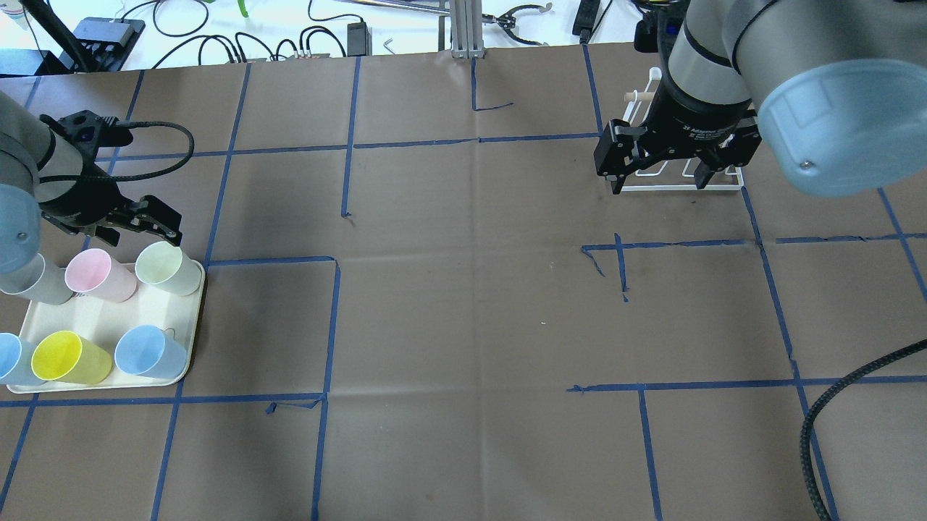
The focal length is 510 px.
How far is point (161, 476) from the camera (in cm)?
76.2
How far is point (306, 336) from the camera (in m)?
0.837
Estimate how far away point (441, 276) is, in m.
0.868
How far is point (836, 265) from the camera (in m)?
0.839
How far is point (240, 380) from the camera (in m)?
0.810
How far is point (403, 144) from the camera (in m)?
0.988
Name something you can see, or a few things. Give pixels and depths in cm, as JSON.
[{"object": "aluminium frame post", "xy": [467, 42], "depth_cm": 103.2}, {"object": "pink cup", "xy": [91, 270], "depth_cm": 86.3}, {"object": "metal grabber tool", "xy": [507, 20], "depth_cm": 121.1}, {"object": "yellow cup", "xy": [64, 356], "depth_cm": 80.7}, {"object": "black power adapter", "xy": [358, 35], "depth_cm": 121.7}]
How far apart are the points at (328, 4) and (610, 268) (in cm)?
99.0
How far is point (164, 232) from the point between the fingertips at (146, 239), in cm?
7.3
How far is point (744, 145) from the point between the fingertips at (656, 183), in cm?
10.1
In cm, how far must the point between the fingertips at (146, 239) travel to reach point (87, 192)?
15.5
